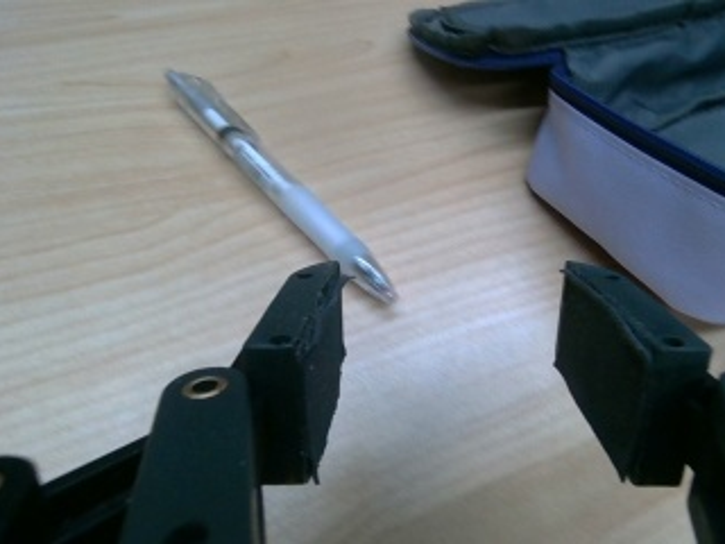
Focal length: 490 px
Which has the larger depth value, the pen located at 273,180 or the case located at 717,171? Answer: the pen
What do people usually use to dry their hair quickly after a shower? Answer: A hair dryer
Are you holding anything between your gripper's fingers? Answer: No, nothing is held.
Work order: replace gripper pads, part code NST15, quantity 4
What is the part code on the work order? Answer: NST15
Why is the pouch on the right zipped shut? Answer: The pouch on the right isn't zipped shut; it is open.
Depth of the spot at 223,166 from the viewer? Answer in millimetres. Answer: 192 mm
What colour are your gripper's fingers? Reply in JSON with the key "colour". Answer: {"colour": "black"}
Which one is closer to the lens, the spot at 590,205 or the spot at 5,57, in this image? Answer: the spot at 590,205
